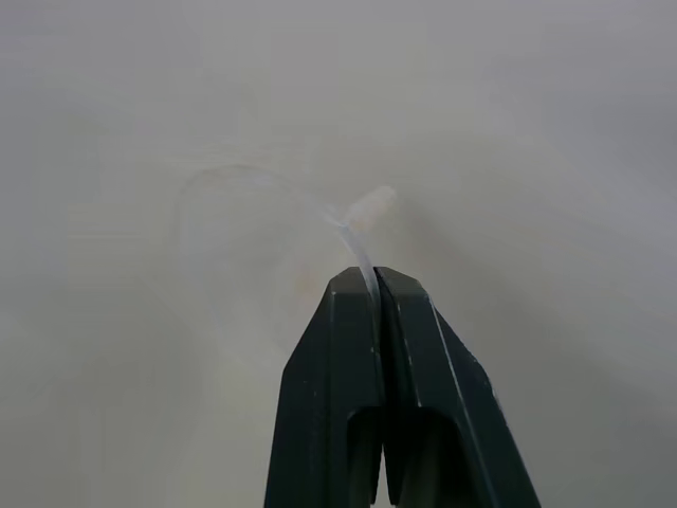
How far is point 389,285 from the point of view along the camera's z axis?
0.257 ft

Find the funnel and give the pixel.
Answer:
(264, 228)

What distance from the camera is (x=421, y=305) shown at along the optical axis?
2.85 inches

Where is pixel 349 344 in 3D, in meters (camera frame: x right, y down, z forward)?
(0.002, 0.014, 0.066)

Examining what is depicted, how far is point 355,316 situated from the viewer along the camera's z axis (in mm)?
70

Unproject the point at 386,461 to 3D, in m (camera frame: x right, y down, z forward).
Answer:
(0.008, 0.033, 0.066)

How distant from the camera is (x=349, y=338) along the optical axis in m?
0.07

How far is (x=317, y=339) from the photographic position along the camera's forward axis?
0.223 ft

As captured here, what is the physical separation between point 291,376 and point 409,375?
0.058ft

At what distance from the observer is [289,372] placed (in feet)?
0.21

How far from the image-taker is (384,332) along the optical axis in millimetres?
73

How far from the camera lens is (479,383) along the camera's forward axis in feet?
0.20
